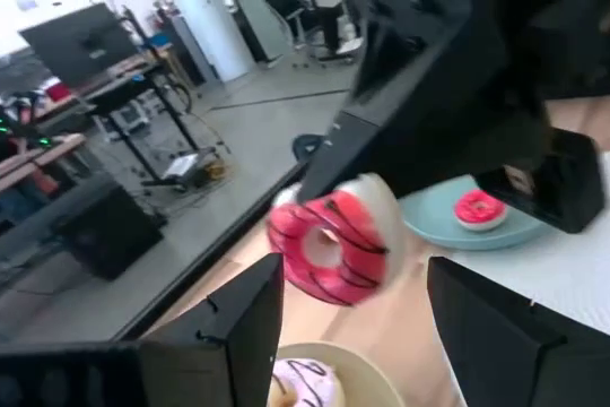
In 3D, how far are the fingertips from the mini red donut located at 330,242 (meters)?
approx. 0.018 m

